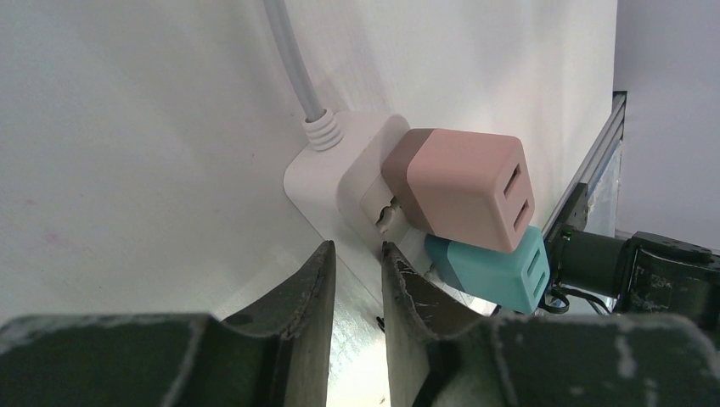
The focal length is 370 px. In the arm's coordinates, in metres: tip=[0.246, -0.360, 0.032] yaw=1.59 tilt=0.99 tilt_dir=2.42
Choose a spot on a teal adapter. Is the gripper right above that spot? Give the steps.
Teal adapter: at (497, 271)
Spot straight below the gripper: (358, 247)
Gap right in the picture ≈ 0.035 m
Gap up in the picture ≈ -0.009 m
Picture right, in the arm's axes = (cos(yaw), sin(yaw)) = (cos(1.59), sin(1.59)) = (-0.019, 1.000)
Picture up, in the arm's axes = (-sin(yaw), cos(yaw)) = (-1.000, -0.019)
Move = gap right × picture right + gap up × picture up = 0.035 × (-0.019, 1.000) + (-0.009) × (-1.000, -0.019) = (0.008, 0.035) m
New position = tip + move = (0.246, -0.360) + (0.008, 0.035) = (0.254, -0.325) m
Distance to move = √(0.008² + 0.035²) = 0.036 m
Lined up (within 0.02 m)? 0.036 ≥ 0.02, so no
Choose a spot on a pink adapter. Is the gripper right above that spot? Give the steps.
Pink adapter: at (463, 191)
Spot straight below the gripper: (358, 247)
Gap right in the picture ≈ 0.007 m
Gap up in the picture ≈ 0.028 m
Picture right, in the arm's axes = (cos(yaw), sin(yaw)) = (cos(1.59), sin(1.59)) = (-0.019, 1.000)
Picture up, in the arm's axes = (-sin(yaw), cos(yaw)) = (-1.000, -0.019)
Move = gap right × picture right + gap up × picture up = 0.007 × (-0.019, 1.000) + 0.028 × (-1.000, -0.019) = (-0.028, 0.006) m
New position = tip + move = (0.246, -0.360) + (-0.028, 0.006) = (0.218, -0.354) m
Distance to move = √((-0.028)² + 0.006²) = 0.029 m
Lined up (within 0.02 m)? 0.029 ≥ 0.02, so no
